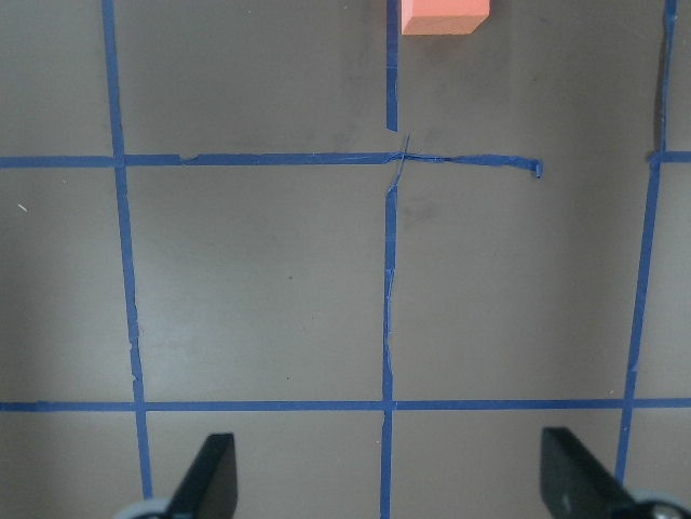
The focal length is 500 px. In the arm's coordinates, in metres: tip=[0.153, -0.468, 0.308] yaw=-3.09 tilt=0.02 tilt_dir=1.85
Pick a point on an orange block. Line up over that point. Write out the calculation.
Orange block: at (423, 22)
Going straight down, the gripper lands at: (361, 280)
Offset right in the image ~ 0.051 m
Offset up in the image ~ 0.212 m
Image right, in the arm's axes = (cos(yaw), sin(yaw)) = (cos(-3.09), sin(-3.09)) = (-0.999, -0.052)
Image up, in the arm's axes = (-sin(yaw), cos(yaw)) = (0.052, -0.999)
Move = offset right * image right + offset up * image up = 0.051 * (-0.999, -0.052) + 0.212 * (0.052, -0.999) = (-0.040, -0.214) m
Target = tip + move = (0.153, -0.468) + (-0.040, -0.214) = (0.113, -0.682) m
Length of the move = sqrt((-0.040)**2 + (-0.214)**2) = 0.218 m
Lined up before moving (within 0.02 m)? 0.218 >= 0.02, so no
